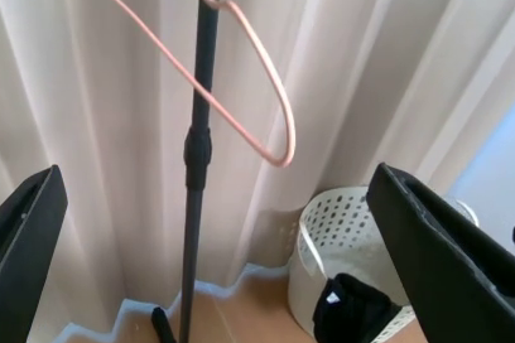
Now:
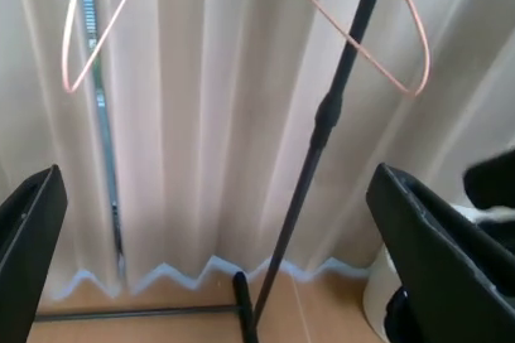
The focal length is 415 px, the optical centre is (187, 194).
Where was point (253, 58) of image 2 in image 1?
[100, 86]
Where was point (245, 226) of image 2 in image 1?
[147, 263]
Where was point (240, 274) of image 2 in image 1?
[158, 310]
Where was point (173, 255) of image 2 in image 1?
[77, 312]
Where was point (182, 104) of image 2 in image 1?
[25, 158]
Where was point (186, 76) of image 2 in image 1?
[17, 126]
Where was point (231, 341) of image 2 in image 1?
out of view
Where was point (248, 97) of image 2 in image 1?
[108, 130]
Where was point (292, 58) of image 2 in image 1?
[145, 80]
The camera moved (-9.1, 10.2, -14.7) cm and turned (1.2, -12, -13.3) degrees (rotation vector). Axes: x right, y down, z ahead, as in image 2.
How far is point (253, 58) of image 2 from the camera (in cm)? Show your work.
Match in image 1: (100, 86)
Lens distortion: small
Without the rotation = (100, 86) rotated by (-1.2, 12, 13.3) degrees = (213, 90)
Parallax in x = 213 − 253 = -40 px
Pixels from centre = 213 − 187 = 26 px
Depth = (focal length × move right − pixels from centre × move ahead) / parallax = (415 × (-9.1) − 26 × (-14.7)) / (-40) = (-3776.5 − (-382.2)) / (-40) = -3394.3 / (-40) = 84.9 cm
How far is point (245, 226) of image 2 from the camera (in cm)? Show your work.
Match in image 1: (147, 263)
Lens distortion: small
Without the rotation = (147, 263) rotated by (-1.2, 12, 13.3) degrees = (218, 271)
Parallax in y = 271 − 226 = 45 px
Pixels from centre = 271 − 194 = 77 px
Depth = (focal length × move down − pixels from centre × move ahead) / parallax = (415 × 10.2 − 77 × (-14.7)) / 45 = (4233 − (-1131.9)) / 45 = 5364.9 / 45 = 119.2 cm
